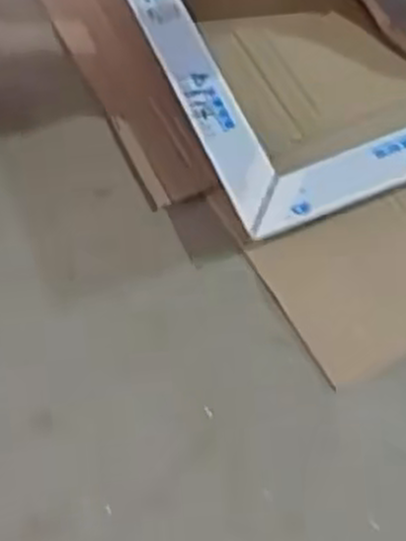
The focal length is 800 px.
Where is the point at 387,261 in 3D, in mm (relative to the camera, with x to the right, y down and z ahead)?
(174, -8, 759)

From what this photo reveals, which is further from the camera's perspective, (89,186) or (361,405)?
(89,186)

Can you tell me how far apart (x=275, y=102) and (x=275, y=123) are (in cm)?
3.2

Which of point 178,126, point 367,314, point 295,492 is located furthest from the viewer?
point 178,126

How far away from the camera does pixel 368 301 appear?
74.4cm

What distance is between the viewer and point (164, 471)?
26.93 inches

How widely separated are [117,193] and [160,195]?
7.4 cm

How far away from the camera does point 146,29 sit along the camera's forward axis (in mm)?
791

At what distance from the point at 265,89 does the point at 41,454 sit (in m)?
0.44

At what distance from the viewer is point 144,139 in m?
0.83

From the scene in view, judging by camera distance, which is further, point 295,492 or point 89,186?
point 89,186

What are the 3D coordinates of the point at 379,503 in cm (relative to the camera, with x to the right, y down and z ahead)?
(14.8, 19.5, 65.3)

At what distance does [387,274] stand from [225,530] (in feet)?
0.92

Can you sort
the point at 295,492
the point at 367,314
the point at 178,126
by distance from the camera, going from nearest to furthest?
the point at 295,492, the point at 367,314, the point at 178,126

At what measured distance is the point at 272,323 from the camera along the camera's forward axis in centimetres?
73.4

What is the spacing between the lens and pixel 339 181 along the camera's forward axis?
70.7 centimetres

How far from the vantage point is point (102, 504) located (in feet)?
2.21

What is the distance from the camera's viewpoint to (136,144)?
32.47 inches

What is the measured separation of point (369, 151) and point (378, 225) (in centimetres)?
8.5

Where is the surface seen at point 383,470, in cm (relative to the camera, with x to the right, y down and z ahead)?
(15.3, 16.9, 66.5)

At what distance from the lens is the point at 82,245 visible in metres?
0.80

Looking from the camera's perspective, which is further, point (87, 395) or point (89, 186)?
point (89, 186)

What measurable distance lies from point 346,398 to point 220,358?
11.7 centimetres
